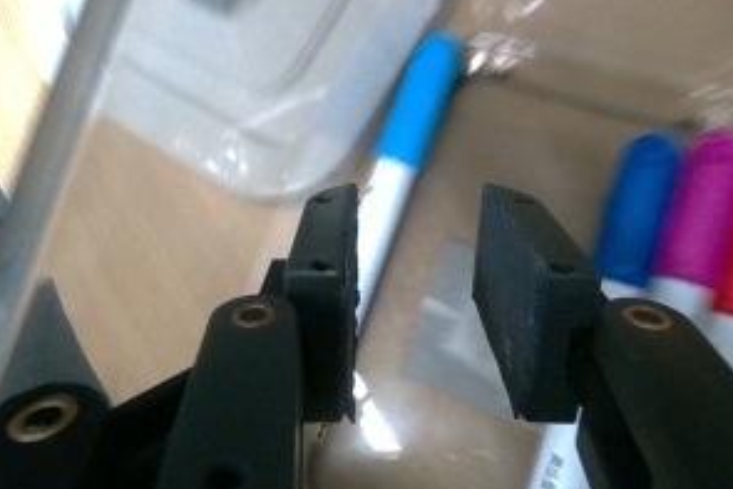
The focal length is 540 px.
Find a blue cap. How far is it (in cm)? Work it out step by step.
Position in the image: (642, 192)
Edges: (617, 278), (656, 134)
Span in the image = sqrt((656 - 617)**2 + (278 - 134)**2) = 149 px
Physical span ~ 4.6 cm
Distance from the camera = focal length * physical span / span in the image = 540 * 4.6 / 149 = 16.7 cm
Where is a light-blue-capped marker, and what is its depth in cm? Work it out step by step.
Position in the image: (436, 65)
Edges: (373, 169), (412, 184)
Span in the image = sqrt((412 - 373)**2 + (184 - 169)**2) = 42 px
Physical span ~ 1.5 cm
Distance from the camera = focal length * physical span / span in the image = 540 * 1.5 / 42 = 19.3 cm
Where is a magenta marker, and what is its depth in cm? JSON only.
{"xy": [706, 207], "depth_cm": 15.6}
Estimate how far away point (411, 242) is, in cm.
19.6
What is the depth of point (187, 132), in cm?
21.9
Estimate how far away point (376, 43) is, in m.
0.20
